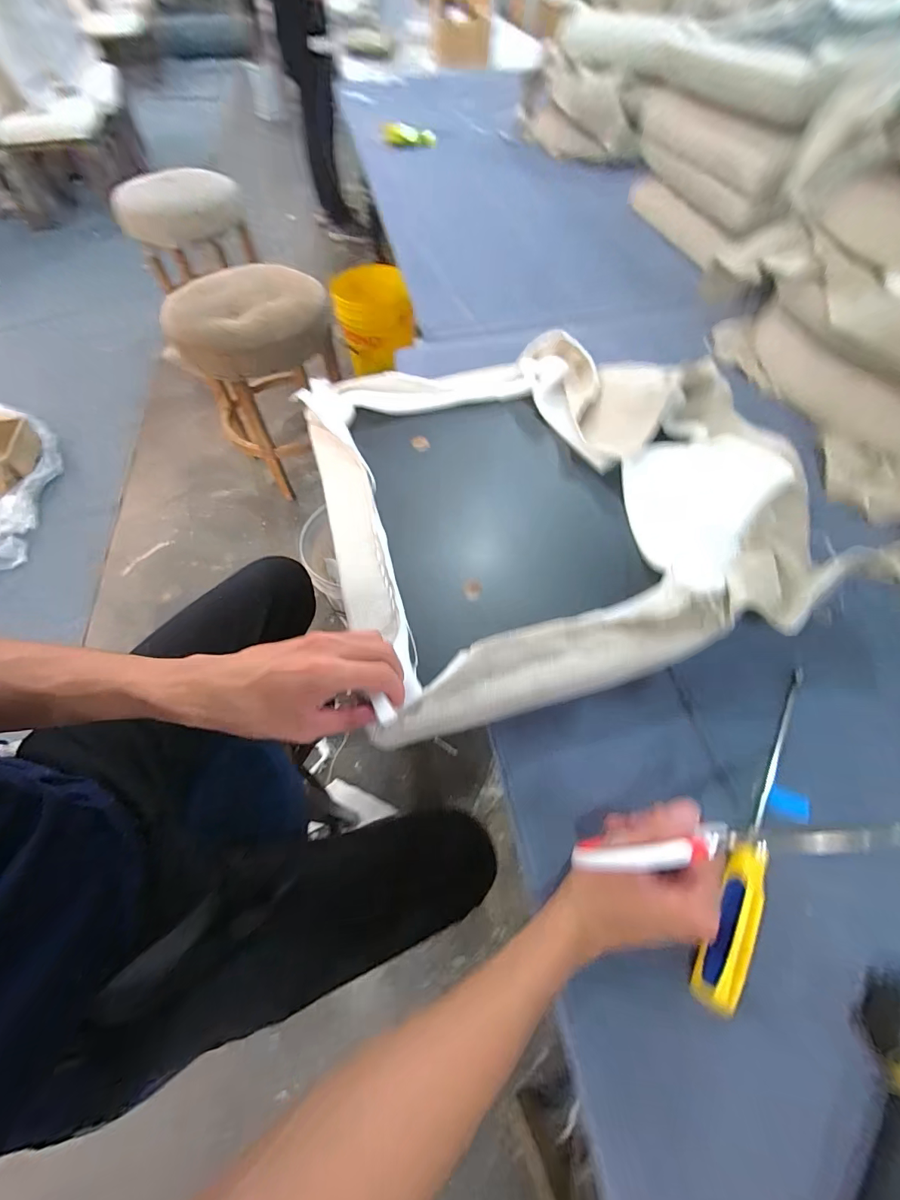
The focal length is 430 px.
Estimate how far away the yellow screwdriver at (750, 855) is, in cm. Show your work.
Opposite edges: (800, 672), (709, 1009)
True span across the view ≈ 29.2 cm
Span in pixels = sqrt((800 - 709)^2 + (1009 - 672)^2) = 349 px
Depth = focal length * true span / span in pixels = 430 * 29.2 / 349 = 36.0 cm
